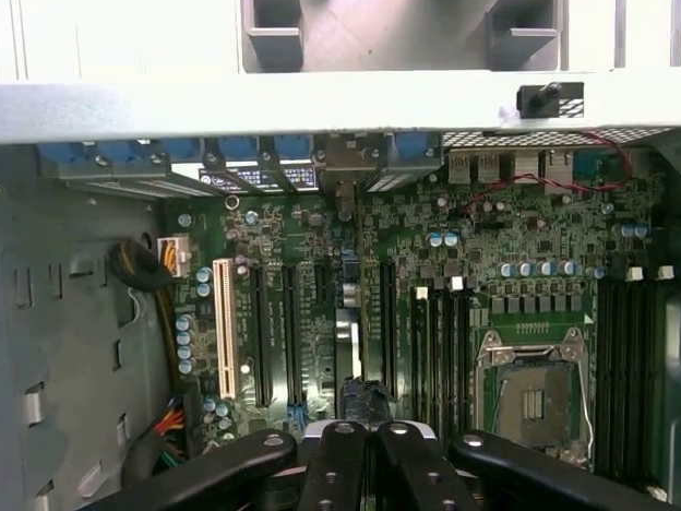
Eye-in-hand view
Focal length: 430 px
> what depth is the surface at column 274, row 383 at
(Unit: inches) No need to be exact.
Looks like 11 in.
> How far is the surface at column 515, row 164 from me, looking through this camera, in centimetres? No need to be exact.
The camera is 25 cm from the surface at column 515, row 164.
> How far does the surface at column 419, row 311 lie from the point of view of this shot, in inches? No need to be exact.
I'd say 11 in.
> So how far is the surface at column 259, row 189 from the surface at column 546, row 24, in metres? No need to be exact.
Approximately 0.19 m.
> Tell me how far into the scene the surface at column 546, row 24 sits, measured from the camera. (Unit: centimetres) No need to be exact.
Close to 25 cm.
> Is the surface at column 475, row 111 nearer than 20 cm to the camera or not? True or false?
true
